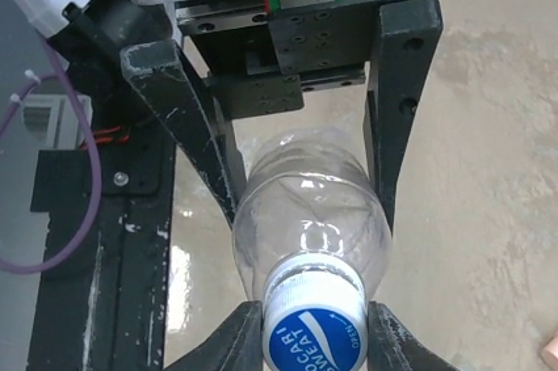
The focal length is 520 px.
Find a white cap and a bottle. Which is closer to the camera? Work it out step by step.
White cap: at (315, 300), depth ≈ 13.5 cm
Bottle: at (309, 228), depth ≈ 18.0 cm
Depths: 13.5 < 18.0
Answer: white cap
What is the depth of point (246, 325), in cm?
12.0
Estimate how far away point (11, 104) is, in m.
0.506
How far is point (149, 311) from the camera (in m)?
0.457
